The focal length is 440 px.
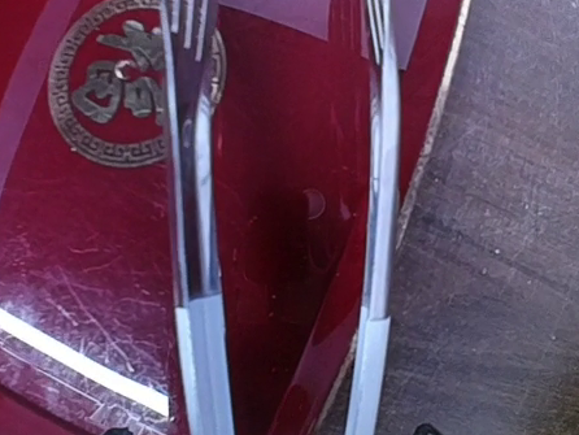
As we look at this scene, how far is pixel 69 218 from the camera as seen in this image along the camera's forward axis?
0.382ft

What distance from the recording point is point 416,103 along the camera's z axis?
0.109 meters

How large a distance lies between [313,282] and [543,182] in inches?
3.03

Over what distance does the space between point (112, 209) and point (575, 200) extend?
0.463ft

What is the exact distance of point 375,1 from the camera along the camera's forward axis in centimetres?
11.7

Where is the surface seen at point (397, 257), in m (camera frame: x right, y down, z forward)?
(0.030, 0.011, 0.119)

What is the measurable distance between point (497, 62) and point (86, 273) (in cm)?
13.8

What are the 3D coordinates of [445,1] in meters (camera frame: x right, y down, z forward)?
(0.046, -0.061, 0.111)

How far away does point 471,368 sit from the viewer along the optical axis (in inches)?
4.69

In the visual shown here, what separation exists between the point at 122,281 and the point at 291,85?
72mm

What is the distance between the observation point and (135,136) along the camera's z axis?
117 millimetres

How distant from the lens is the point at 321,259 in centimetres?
11.7

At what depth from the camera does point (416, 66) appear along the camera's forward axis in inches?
4.54

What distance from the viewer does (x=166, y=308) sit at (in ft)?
0.383

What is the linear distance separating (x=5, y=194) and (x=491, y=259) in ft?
0.484

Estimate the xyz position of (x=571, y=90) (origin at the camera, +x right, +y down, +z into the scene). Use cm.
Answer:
(9.3, -4.1, 12.1)

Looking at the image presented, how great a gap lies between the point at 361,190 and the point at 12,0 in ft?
0.432

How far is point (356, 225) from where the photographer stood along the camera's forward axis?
0.384 ft
